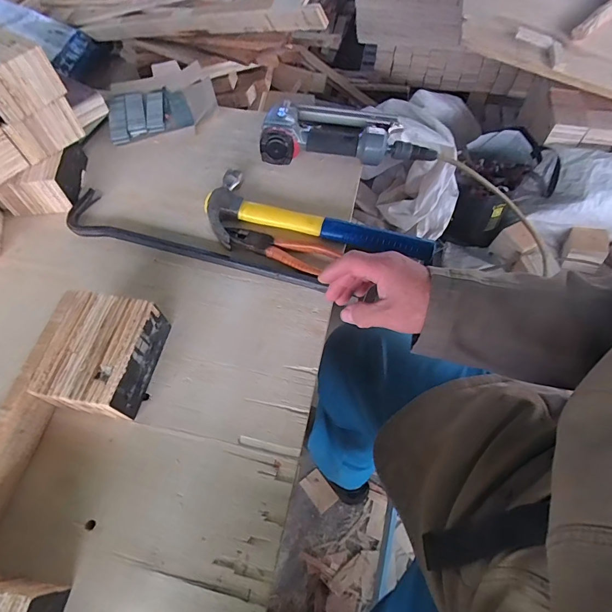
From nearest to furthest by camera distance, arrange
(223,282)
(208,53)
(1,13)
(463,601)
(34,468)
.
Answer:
(463,601) < (34,468) < (223,282) < (208,53) < (1,13)

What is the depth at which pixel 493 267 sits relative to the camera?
1.112m

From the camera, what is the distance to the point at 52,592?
12.28 inches

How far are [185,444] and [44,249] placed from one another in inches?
14.22

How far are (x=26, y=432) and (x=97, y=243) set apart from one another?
0.881 ft

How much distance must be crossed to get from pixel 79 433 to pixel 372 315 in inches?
13.47

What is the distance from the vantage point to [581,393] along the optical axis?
0.241 metres

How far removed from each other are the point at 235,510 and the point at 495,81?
1908 mm

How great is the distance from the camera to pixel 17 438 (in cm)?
37.5

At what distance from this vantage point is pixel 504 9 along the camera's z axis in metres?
1.003

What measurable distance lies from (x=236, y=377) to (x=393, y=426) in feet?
0.724

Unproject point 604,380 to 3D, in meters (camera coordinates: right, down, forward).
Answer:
(0.184, 0.046, 0.233)

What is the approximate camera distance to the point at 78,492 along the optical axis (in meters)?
0.384

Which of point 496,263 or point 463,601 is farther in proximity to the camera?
point 496,263

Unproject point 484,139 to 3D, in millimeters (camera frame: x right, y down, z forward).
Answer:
(525, -489, 1114)

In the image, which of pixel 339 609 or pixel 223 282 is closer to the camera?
pixel 223 282

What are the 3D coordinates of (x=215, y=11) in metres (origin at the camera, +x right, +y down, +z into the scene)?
(-0.201, -0.654, 0.841)

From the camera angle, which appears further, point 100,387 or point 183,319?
point 183,319

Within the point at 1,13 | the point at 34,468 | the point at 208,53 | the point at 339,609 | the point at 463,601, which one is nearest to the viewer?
the point at 463,601

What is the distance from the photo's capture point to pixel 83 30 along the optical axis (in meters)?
1.197

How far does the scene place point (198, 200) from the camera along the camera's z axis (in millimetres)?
585

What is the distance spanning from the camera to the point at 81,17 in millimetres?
1341

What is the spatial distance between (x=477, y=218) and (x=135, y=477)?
1.049 m
